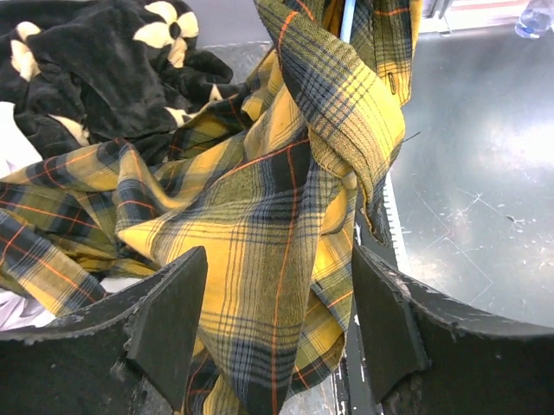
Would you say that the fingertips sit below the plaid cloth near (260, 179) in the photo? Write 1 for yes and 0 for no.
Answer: 1
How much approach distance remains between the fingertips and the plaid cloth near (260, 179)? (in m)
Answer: 0.041
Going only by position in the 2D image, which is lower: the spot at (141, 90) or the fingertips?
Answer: the fingertips
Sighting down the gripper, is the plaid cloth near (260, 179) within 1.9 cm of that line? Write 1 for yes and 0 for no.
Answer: 1
